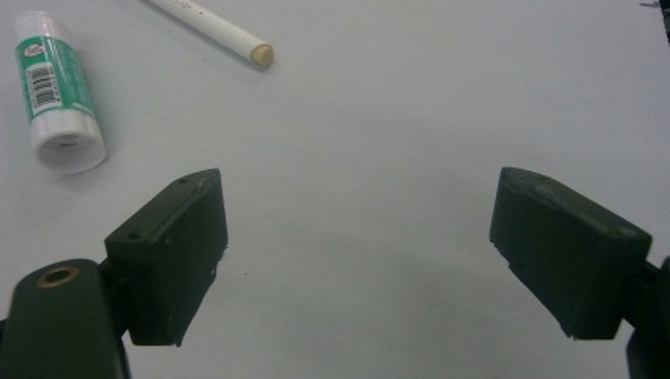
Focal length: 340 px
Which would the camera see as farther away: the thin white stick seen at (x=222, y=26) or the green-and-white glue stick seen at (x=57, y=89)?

the thin white stick

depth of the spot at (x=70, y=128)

14.2 cm

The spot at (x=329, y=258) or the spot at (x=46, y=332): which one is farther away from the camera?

the spot at (x=329, y=258)

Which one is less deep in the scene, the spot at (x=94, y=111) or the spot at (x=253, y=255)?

the spot at (x=253, y=255)

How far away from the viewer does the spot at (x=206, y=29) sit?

19.3 cm

